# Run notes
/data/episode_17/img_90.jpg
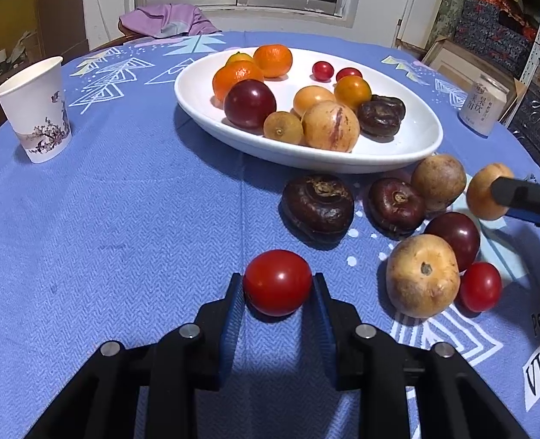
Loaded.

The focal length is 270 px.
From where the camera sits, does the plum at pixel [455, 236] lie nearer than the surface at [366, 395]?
No
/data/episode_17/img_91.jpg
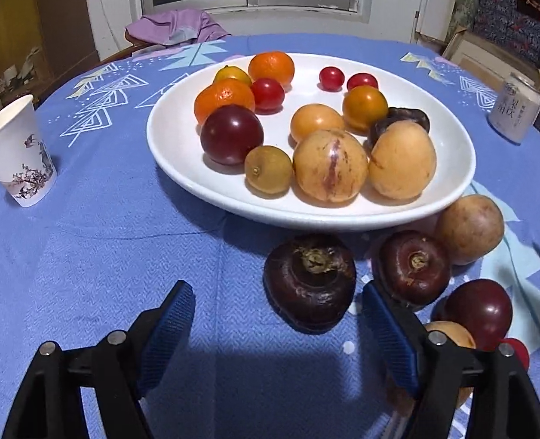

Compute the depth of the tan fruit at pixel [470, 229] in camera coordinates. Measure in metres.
About 0.107 metres
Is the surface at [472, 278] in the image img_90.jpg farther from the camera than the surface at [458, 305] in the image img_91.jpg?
Yes
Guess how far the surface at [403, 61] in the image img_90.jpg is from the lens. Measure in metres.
About 0.472 metres
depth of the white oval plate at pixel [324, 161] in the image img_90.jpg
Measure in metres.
About 0.148 metres
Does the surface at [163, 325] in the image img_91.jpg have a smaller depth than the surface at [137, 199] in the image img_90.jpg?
Yes
